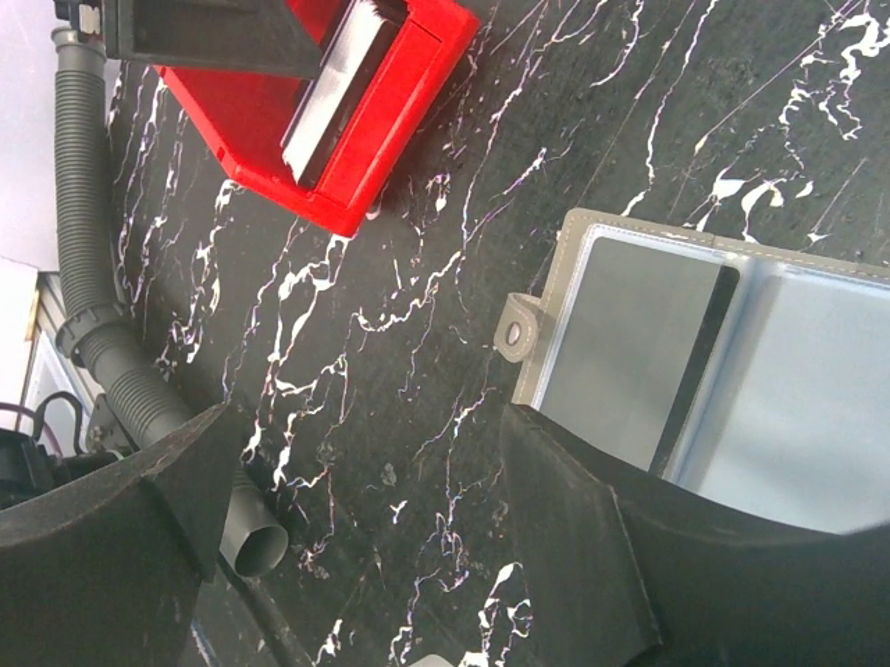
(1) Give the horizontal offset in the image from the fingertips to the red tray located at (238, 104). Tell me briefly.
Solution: 71 millimetres left, more or less.
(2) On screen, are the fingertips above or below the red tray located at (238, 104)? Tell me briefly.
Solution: The fingertips appear below the red tray located at (238, 104) in the camera image.
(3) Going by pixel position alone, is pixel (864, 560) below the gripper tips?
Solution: Yes.
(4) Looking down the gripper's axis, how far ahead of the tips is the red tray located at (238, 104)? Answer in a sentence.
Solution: I'd say 234 millimetres.
